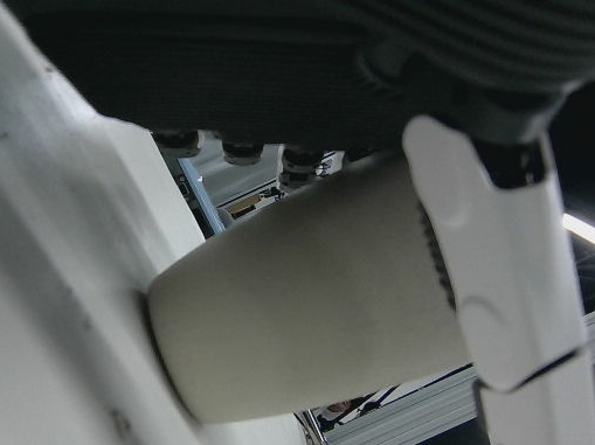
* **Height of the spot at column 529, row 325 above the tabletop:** 73 millimetres
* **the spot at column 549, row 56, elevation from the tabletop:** 79 millimetres
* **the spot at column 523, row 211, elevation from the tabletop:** 76 millimetres
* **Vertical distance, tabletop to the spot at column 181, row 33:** 45 millimetres
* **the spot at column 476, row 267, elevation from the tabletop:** 70 millimetres
